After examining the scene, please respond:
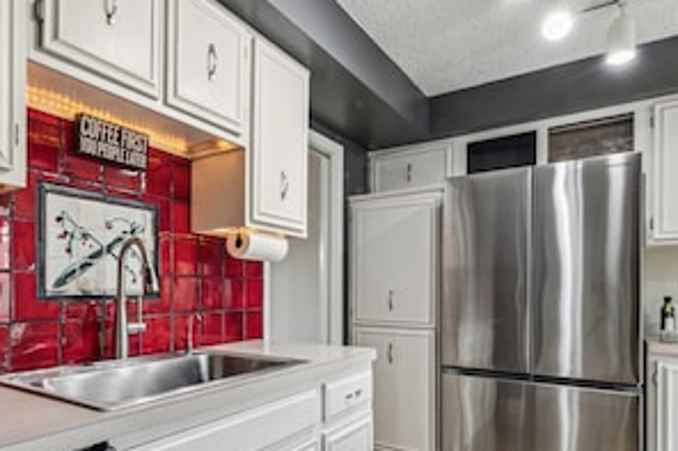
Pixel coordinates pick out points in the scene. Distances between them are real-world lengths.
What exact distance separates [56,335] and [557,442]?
7.67 feet

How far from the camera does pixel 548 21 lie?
2.21m

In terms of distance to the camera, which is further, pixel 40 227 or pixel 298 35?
pixel 298 35

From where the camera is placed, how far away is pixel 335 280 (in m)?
3.26

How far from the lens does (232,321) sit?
7.61 ft

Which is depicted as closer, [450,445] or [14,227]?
[14,227]

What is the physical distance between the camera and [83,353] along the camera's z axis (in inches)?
60.8

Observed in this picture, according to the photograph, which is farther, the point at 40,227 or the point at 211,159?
the point at 211,159

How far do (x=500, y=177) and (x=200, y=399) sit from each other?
2113 millimetres

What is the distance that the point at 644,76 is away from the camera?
3.07 metres

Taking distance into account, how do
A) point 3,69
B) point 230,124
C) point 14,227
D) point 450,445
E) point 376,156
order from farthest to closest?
point 376,156 → point 450,445 → point 230,124 → point 14,227 → point 3,69

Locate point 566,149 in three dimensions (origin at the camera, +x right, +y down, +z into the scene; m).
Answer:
(1.27, -0.41, 3.38)

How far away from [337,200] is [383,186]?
55 centimetres

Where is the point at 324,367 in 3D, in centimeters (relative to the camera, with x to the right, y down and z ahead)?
(-8, 51, 176)

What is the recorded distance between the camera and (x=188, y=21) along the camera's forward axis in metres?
1.66

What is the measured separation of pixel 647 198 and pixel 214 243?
2.27 meters

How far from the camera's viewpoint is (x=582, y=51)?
3.10 m

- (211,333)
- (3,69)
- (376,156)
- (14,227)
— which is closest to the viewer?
(3,69)

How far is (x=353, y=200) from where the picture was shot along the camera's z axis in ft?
10.8

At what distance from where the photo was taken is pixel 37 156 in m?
1.46

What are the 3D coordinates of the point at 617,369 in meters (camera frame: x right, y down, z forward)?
(1.20, 0.68, 2.53)

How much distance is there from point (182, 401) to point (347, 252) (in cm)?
230

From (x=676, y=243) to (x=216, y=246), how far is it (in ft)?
7.65
